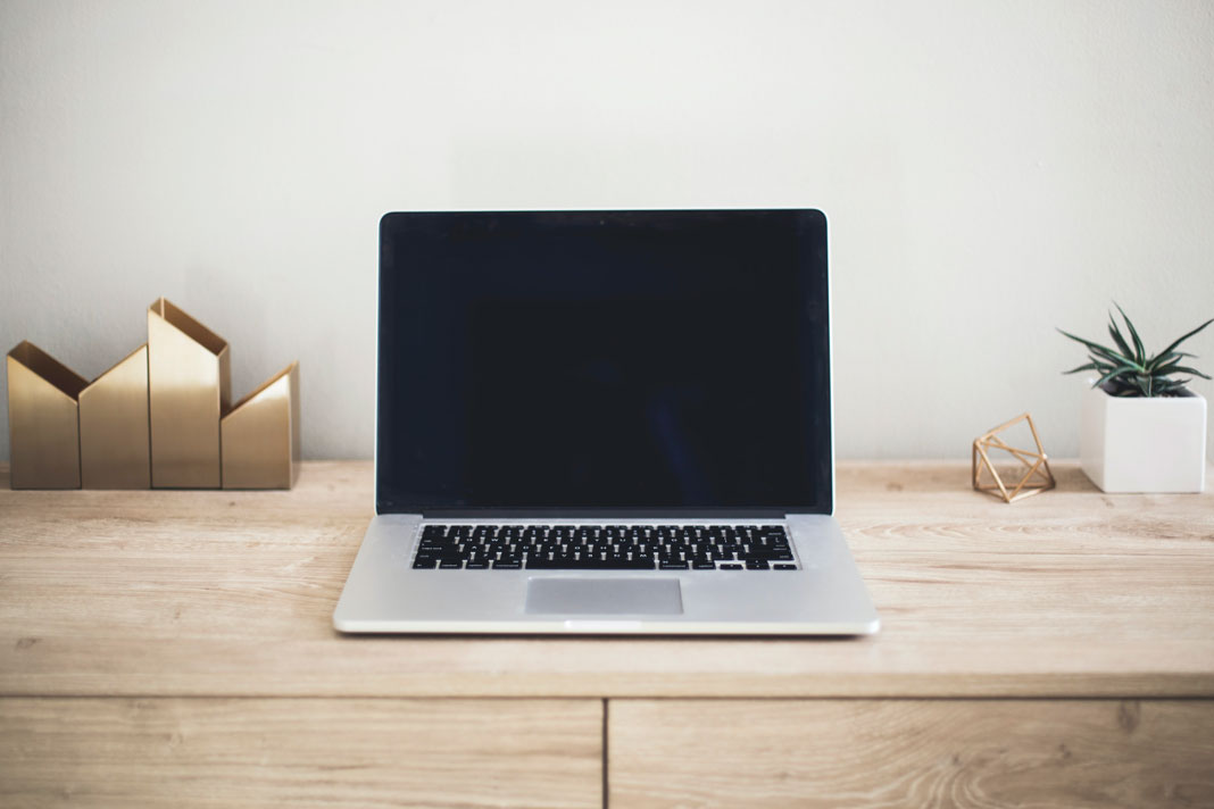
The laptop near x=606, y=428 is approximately 0.354 m in width.
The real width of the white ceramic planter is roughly 0.105 m.
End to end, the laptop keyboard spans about 0.270 m.
